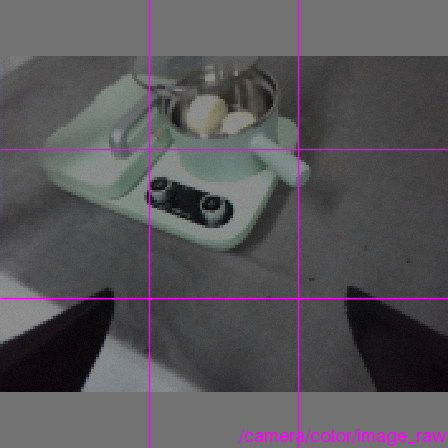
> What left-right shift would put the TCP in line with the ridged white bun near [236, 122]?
right: 0.4 inches
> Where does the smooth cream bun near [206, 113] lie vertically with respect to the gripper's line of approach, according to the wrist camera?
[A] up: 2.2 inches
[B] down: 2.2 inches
[A]
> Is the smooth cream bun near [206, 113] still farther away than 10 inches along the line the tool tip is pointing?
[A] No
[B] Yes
[B]
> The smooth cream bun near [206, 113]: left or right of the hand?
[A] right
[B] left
[B]
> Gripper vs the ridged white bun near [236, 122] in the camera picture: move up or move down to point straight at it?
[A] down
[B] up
[B]
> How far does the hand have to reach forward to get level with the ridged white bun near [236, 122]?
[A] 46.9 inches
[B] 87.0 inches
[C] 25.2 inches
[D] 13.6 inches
[D]
